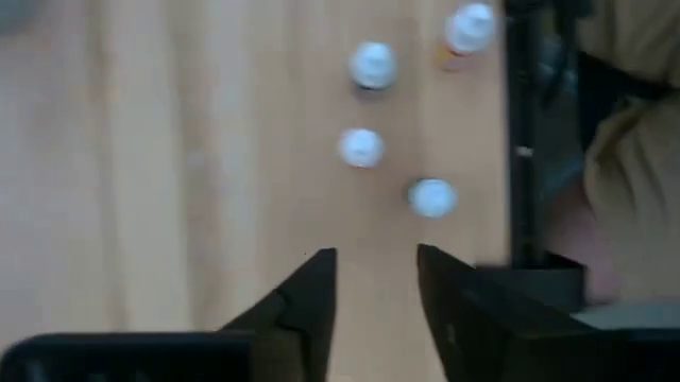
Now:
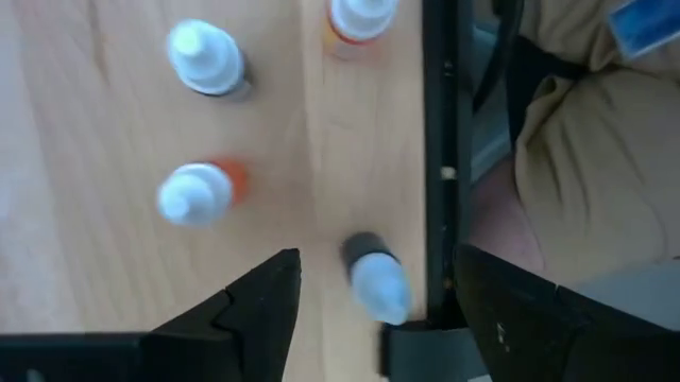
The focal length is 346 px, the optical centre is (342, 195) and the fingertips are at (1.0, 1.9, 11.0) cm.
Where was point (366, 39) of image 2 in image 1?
[467, 53]
